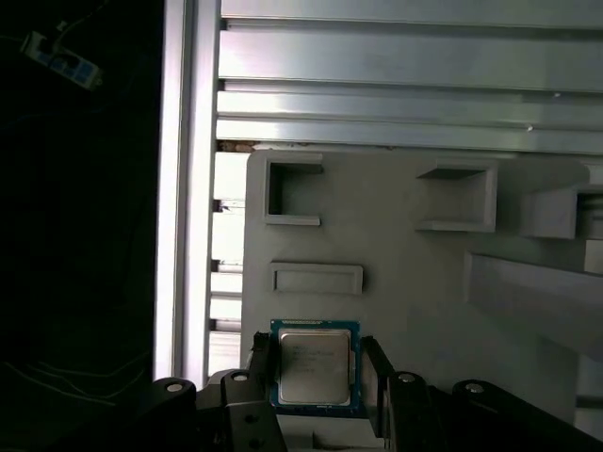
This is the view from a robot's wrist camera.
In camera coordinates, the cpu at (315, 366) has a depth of 6.0 inches.
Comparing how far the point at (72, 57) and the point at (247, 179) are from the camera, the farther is the point at (72, 57).
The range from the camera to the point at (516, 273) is 7.1 inches.
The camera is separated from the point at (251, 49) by 9.6 inches.
